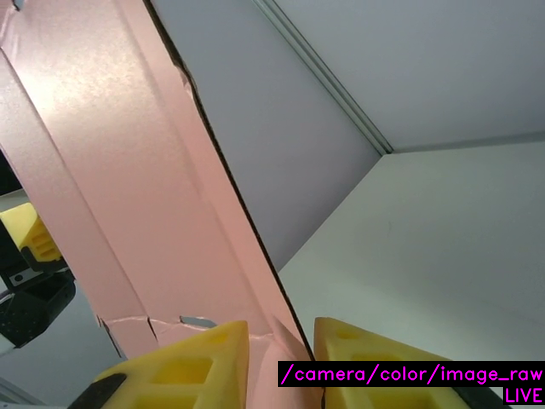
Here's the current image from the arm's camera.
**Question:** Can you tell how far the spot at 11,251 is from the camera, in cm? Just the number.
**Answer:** 25.0

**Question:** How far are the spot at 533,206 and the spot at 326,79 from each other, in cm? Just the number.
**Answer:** 53.0

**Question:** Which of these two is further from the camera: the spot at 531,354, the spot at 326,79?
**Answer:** spot at 326,79

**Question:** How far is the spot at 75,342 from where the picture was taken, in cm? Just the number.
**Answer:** 67.2

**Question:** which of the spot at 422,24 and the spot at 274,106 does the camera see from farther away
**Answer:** spot at 274,106

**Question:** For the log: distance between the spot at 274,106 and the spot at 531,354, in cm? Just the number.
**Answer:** 64.8

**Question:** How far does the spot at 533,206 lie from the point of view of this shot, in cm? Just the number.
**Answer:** 41.4

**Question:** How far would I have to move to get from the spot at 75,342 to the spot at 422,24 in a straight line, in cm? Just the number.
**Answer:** 87.3

